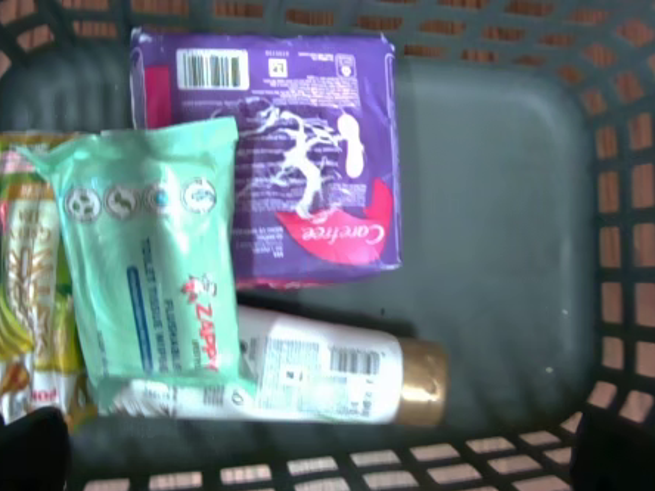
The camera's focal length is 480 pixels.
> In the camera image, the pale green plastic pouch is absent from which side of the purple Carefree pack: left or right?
Right.
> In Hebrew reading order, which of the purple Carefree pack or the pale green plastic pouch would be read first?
The purple Carefree pack.
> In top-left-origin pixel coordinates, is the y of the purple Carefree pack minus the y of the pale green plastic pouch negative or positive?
Negative.
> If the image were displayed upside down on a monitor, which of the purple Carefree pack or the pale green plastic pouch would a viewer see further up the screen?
The pale green plastic pouch.
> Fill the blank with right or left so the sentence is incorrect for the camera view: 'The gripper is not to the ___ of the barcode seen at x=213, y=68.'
Right.
